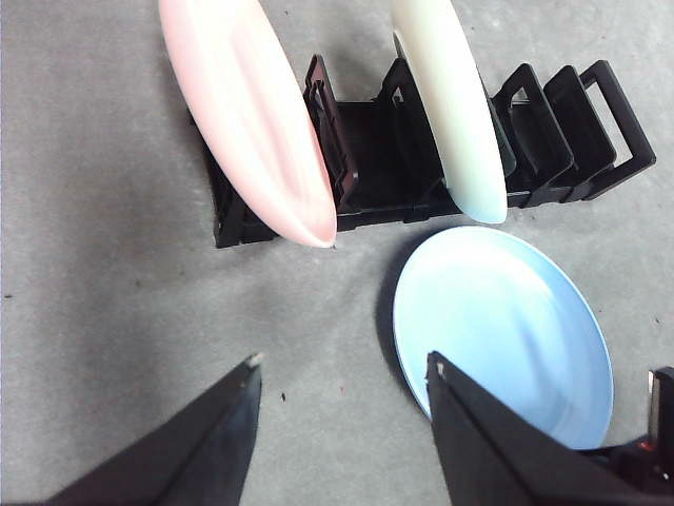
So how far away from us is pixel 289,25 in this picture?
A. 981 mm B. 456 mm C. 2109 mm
B
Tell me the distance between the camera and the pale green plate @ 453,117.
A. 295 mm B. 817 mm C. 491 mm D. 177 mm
A
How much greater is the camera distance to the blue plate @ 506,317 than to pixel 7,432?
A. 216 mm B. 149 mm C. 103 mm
B
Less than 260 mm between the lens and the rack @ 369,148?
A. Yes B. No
B
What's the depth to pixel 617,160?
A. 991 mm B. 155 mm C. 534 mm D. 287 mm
C
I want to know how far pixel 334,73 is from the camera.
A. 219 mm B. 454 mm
B
